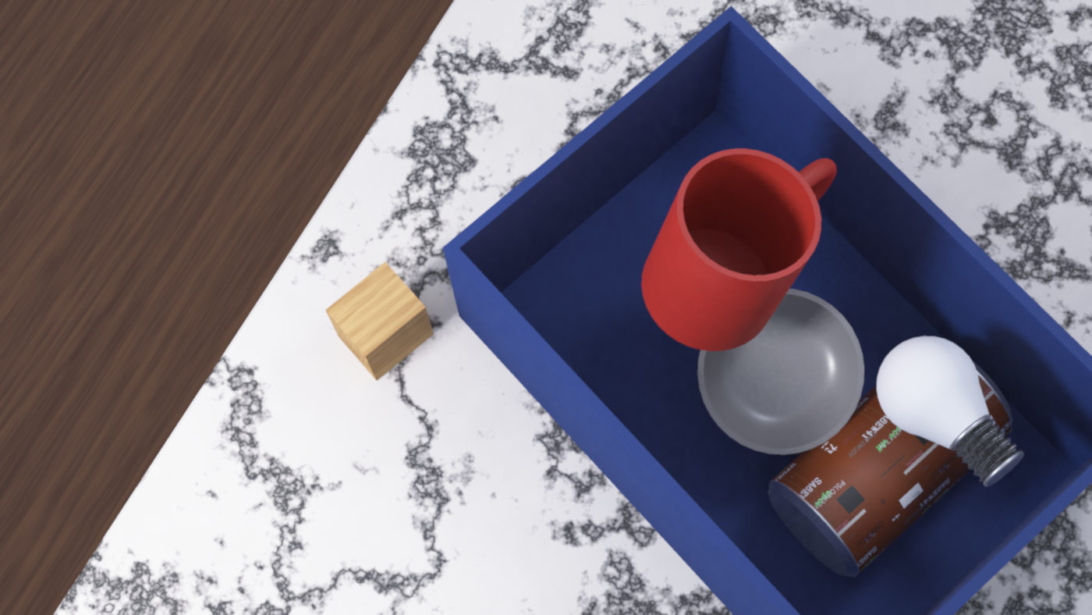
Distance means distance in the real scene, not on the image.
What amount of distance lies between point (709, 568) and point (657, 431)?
9.8 centimetres

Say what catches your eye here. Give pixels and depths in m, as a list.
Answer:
- mug (739,234): 0.925 m
- bulb (944,404): 0.865 m

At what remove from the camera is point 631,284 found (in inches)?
39.51

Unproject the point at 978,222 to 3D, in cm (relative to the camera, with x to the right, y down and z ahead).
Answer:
(24.9, -4.9, 101.3)

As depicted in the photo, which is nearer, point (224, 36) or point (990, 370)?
point (990, 370)

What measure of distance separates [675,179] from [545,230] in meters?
0.10

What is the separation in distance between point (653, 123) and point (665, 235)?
124 mm

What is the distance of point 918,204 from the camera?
0.89 meters

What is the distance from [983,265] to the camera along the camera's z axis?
87.9cm

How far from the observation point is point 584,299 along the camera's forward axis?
3.286 ft

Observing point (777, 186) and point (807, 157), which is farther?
point (807, 157)

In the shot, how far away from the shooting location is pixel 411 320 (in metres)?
0.95

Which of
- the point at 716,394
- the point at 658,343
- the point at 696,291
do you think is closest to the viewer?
the point at 696,291

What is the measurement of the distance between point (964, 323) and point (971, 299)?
0.03 m

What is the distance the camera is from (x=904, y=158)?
1.03 meters

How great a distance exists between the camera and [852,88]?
3.409 feet

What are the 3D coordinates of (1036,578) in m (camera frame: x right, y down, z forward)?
(0.265, 0.146, 0.952)

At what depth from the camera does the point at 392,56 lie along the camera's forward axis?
180.3cm
